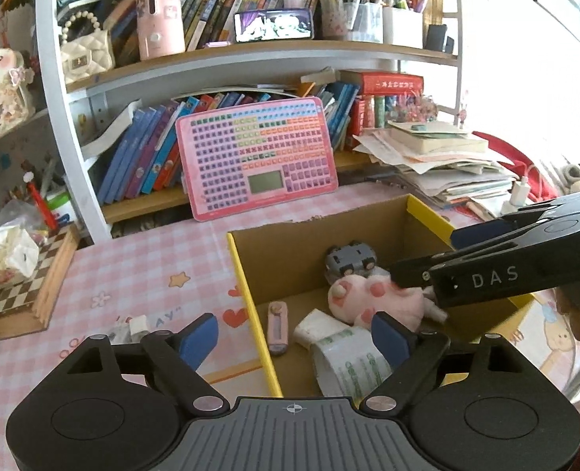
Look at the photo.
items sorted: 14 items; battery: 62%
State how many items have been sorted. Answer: 14 items have been sorted.
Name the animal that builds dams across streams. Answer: The beaver
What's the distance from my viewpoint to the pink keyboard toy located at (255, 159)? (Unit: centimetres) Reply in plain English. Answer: It's about 58.3 cm away.
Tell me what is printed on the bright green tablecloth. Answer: The tablecloth is pink rather than green, and it has hearts and stars on it.
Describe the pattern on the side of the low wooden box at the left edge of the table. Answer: Light and dark checks
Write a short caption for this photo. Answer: Robot gripper over a cluttered desk
